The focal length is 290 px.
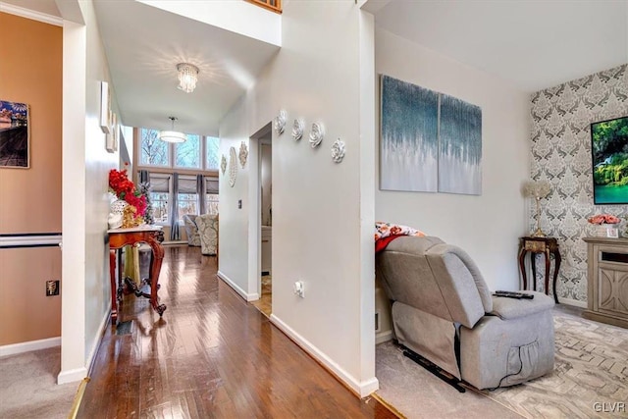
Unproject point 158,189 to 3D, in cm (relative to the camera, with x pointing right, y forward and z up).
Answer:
(-519, 966, 65)

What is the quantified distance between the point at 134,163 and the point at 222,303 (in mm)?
7856

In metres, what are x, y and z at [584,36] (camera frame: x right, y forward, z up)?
(2.50, 2.67, 1.60)

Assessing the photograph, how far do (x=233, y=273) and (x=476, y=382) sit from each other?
10.6 ft

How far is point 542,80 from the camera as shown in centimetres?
354

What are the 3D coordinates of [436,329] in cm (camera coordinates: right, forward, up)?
(83, 196, -81)

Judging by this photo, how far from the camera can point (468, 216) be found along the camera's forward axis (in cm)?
312

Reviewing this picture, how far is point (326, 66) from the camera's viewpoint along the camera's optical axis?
2086 mm

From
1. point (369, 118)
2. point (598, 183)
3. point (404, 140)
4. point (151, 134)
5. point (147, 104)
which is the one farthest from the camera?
point (151, 134)

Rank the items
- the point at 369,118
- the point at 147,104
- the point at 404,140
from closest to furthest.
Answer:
the point at 369,118 → the point at 404,140 → the point at 147,104

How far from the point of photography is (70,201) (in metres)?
1.83

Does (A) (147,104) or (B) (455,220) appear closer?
(B) (455,220)

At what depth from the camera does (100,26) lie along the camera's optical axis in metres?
2.39

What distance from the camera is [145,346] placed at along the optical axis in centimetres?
234

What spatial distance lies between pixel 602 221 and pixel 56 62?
532 cm

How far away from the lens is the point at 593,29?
2.58 metres

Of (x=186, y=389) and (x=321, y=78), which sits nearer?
(x=186, y=389)

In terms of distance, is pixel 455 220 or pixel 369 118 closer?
pixel 369 118

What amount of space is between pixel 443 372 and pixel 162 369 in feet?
6.30

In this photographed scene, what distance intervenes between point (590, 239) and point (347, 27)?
10.8 ft

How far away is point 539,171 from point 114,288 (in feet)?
16.9

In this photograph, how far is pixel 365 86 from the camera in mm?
1737

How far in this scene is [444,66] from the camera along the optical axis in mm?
2967
